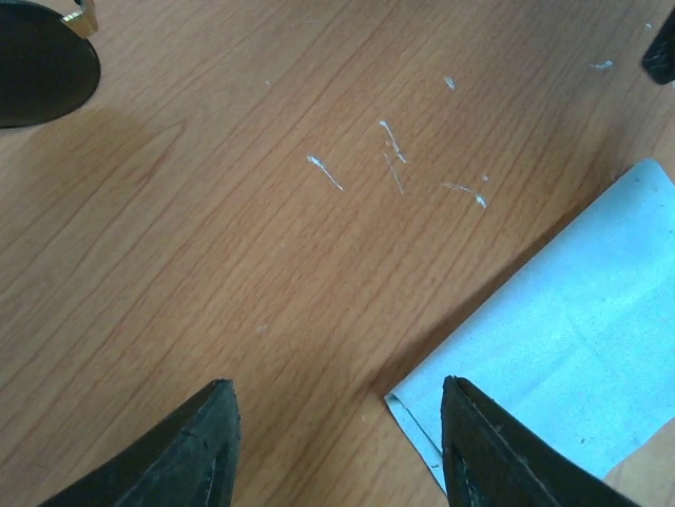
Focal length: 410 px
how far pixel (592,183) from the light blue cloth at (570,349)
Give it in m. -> It comes to 0.066 meters.
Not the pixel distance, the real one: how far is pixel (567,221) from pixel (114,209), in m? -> That's roughly 0.168 meters.
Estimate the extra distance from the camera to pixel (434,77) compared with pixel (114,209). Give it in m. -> 0.023 meters behind.
